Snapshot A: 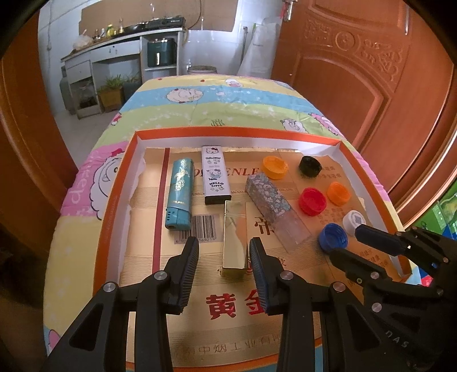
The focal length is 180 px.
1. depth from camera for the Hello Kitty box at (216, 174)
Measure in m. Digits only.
0.178
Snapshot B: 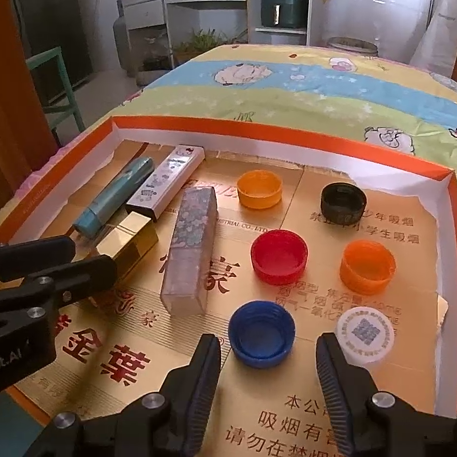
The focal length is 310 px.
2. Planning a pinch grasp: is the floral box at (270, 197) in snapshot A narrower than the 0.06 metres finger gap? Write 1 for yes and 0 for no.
1
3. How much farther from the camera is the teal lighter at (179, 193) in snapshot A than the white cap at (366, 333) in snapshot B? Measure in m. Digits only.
0.025
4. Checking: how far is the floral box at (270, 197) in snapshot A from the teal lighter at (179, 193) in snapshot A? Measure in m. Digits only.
0.083
